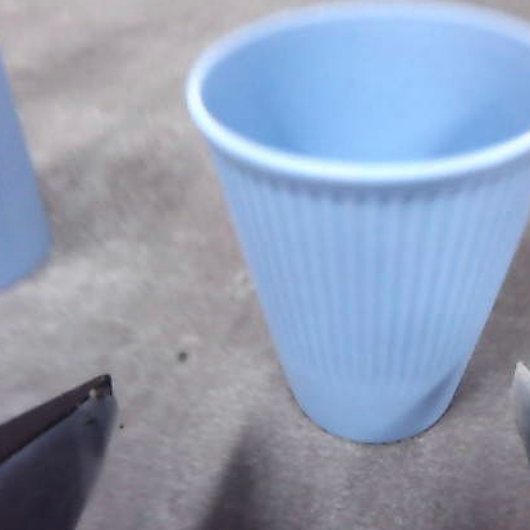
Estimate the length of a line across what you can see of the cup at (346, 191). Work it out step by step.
True size ≈ 7.3 cm
Opposite edges: (199, 129), (509, 261)
Apparent size = sqrt((509 - 199)^2 + (261 - 129)^2) = 337 px
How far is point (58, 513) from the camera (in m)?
0.105
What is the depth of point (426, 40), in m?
0.153
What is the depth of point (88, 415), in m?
0.113
